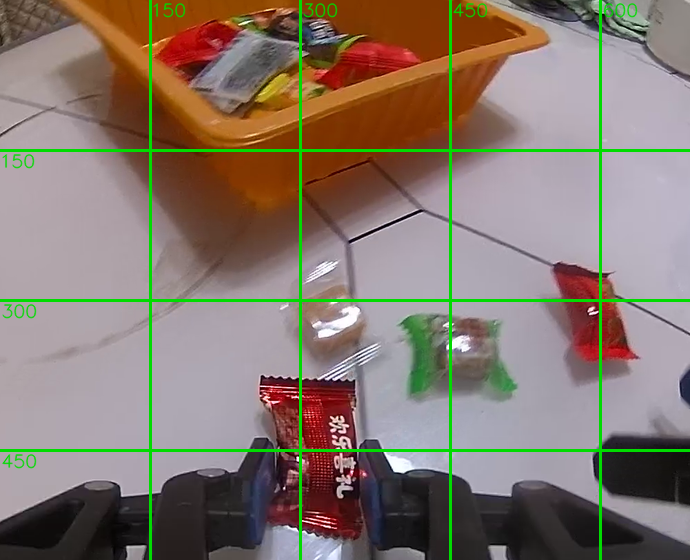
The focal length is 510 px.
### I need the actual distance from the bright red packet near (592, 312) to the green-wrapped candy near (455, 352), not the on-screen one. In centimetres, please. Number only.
6.5

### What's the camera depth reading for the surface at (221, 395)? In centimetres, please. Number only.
18.6

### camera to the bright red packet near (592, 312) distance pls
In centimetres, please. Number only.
19.7

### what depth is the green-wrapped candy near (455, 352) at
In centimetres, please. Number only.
18.5

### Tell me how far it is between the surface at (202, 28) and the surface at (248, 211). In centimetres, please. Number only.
16.2

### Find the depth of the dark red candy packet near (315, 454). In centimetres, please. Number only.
15.6

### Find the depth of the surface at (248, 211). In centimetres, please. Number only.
24.7

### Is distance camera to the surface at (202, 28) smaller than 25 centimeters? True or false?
False

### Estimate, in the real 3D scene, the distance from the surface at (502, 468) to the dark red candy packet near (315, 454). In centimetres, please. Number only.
7.2

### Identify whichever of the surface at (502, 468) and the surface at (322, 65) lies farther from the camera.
surface at (322, 65)

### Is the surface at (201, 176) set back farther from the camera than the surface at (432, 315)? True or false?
True

